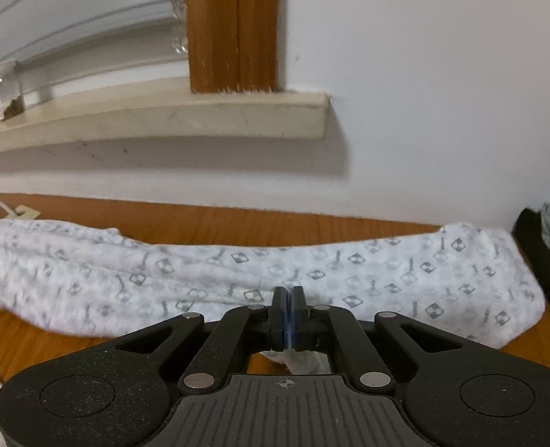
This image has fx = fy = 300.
**Question:** Who is nearer to the camera, the patterned trousers at 322,271 or the wooden counter at 242,223?
**Answer:** patterned trousers

**Question:** Which has the larger depth value, the spot at 79,380 or the spot at 214,296?
**Answer:** spot at 214,296

**Question:** For this image, determine the depth of the windowsill at 162,115. Give it in metres. Number only.
**Answer:** 0.206

**Question:** The spot at 393,418 or the spot at 215,102: which one is nearer the camera?
**Answer:** spot at 393,418

**Question:** Quick one: the spot at 221,262 or the spot at 133,43, which is farther out from the camera?
**Answer:** spot at 133,43

**Question:** How far is the windowsill at 162,115 away from the patterned trousers at 322,271 (metres)? Number only.
**Answer:** 0.165

**Question:** Based on this photo, what's the distance between the wooden counter at 242,223 and the spot at 172,282 (metres)? Number only.
**Answer:** 0.094

